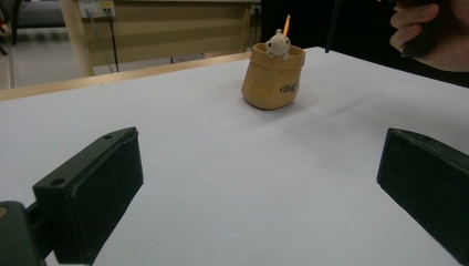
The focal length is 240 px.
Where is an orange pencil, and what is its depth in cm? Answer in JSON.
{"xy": [287, 22], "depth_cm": 36.7}
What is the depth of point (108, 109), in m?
0.31
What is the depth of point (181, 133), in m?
0.28
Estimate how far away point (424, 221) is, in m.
0.08
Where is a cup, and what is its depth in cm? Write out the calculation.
Pixel: (271, 84)
Opposite edges: (247, 70), (298, 82)
Size in pixels = sqrt((298 - 247)^2 + (82 - 70)^2) = 52 px
Physical size ≈ 7.5 cm
Distance from the camera = focal length * physical size / size in pixels = 240 * 7.5 / 52 = 34.6 cm
